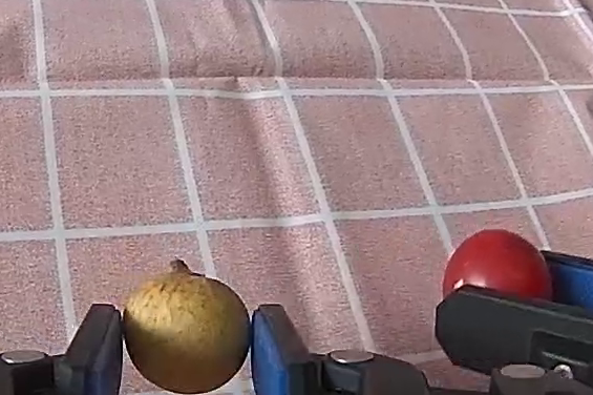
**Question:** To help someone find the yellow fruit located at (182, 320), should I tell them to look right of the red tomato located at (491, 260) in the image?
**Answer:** no

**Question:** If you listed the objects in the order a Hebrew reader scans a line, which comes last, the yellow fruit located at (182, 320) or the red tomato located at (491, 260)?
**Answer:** the yellow fruit

